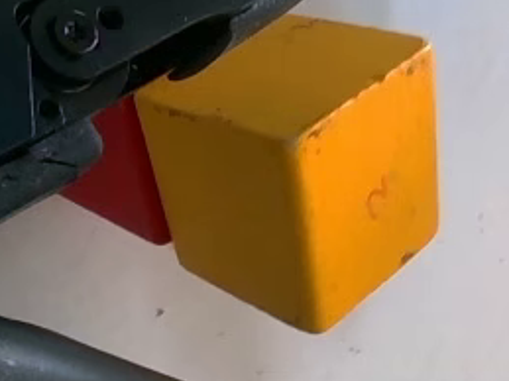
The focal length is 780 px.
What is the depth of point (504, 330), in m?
0.471
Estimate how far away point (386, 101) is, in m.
0.152
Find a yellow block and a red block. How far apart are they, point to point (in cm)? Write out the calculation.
Yellow block: at (291, 154), depth ≈ 14.0 cm
Red block: at (118, 191), depth ≈ 18.8 cm
Gap across the image ≈ 3.4 cm
Depth gap = 18.8 - 14.0 = 4.8 cm
Total distance = sqrt(gap across the image^2 + depth gap^2) = sqrt(3.4^2 + 4.8^2) = 5.9 cm
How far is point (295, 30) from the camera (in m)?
0.177
